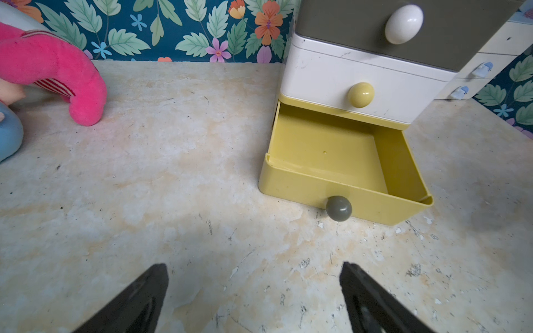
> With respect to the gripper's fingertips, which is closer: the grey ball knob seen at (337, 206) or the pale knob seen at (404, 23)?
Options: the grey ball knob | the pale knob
the grey ball knob
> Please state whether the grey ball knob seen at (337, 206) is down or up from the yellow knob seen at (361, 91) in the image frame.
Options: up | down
down
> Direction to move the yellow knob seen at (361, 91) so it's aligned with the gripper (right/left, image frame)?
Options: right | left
left
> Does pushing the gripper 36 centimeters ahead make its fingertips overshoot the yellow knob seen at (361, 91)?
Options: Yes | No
Yes
